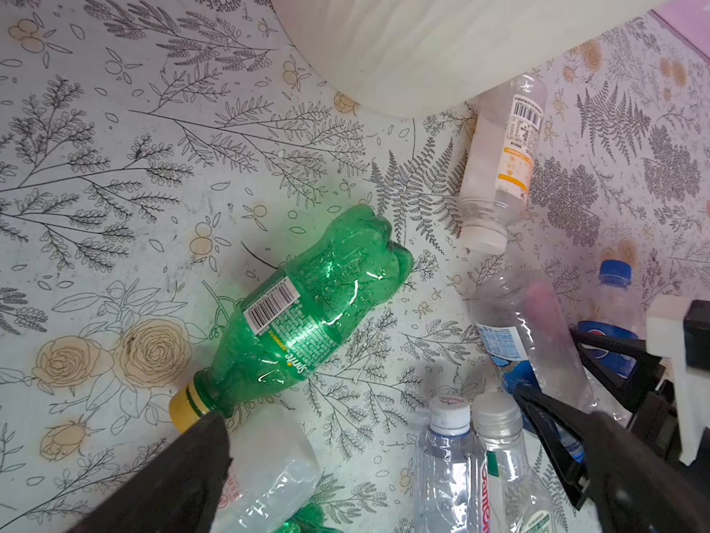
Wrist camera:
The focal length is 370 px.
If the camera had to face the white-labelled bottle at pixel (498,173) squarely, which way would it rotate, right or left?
Right.
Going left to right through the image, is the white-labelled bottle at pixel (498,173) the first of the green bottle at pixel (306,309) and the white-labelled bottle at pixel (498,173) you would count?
No.
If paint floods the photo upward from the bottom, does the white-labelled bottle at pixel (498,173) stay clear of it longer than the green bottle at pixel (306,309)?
Yes.
